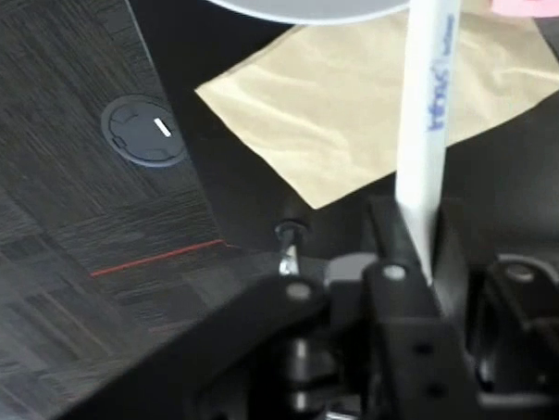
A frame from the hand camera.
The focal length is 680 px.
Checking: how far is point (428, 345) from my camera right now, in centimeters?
Estimated at 10.0 centimeters.
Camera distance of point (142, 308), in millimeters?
Roughly 2271 millimeters from the viewpoint.
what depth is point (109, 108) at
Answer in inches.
It's 65.7 inches away.
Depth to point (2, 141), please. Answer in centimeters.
Around 178.1 centimeters.
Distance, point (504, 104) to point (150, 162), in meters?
Approximately 1.516 meters.
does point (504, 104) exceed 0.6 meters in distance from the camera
nope
